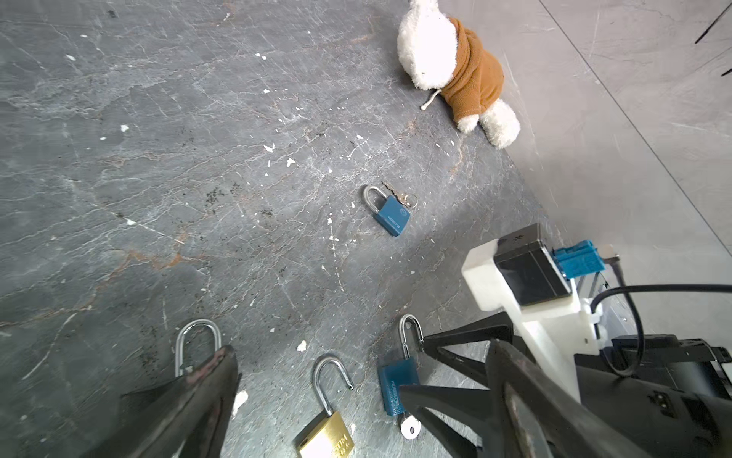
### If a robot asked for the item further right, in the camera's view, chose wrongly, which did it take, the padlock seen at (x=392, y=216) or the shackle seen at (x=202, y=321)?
The shackle.

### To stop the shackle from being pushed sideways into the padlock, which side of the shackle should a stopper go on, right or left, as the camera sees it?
Right.

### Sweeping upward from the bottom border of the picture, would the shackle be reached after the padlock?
No.

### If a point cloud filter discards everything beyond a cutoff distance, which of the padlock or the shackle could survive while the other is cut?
The shackle.

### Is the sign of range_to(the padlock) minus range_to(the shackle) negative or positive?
Positive.

